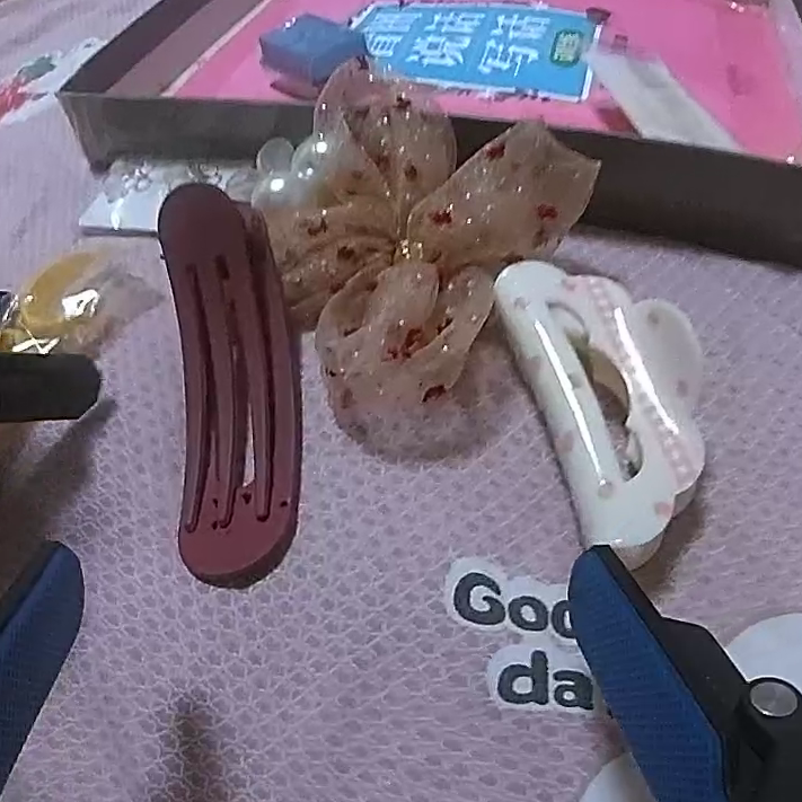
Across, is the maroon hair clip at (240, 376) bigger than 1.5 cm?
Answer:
yes
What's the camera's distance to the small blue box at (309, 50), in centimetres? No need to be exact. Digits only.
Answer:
26
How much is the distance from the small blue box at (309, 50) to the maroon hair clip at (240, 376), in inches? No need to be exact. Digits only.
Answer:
6
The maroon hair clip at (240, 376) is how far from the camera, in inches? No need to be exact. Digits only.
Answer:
7
